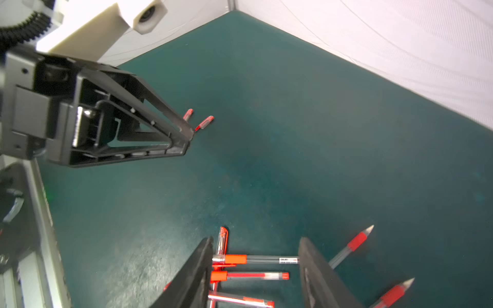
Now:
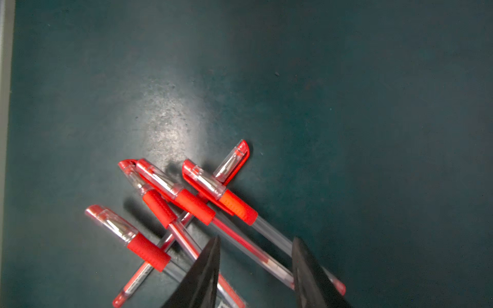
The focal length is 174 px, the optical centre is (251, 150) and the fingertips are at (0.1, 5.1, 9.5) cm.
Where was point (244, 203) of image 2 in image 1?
[237, 254]
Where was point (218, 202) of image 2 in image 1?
[225, 264]
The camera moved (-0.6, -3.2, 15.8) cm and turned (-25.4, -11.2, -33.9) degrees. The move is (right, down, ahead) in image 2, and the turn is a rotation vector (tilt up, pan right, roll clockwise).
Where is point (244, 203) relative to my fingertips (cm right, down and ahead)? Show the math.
Match in image 1: (237, 254)
Lens distortion: small, but non-square pixels can throw off triangulation
Estimated depth ≈ 13.6 cm
Right of the camera ≈ -0.5 cm
Down from the camera ≈ 3.8 cm
Offset = (right, down, depth) − fingertips = (-0.5, 3.8, 13.6) − (0.1, 5.1, 9.5) = (-0.6, -1.3, 4.1) cm
Would the fingertips close on that exact spot? no
